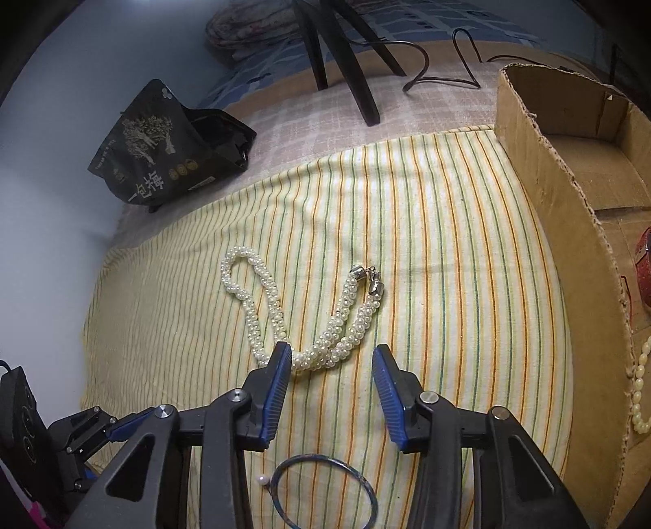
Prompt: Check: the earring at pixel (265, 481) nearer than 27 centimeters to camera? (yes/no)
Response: yes

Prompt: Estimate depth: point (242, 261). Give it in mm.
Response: 191

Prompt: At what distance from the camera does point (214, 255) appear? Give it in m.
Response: 0.209

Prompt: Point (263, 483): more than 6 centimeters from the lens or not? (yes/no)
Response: yes

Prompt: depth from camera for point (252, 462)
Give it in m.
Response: 0.132

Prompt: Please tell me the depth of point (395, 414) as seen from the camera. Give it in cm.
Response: 7.3

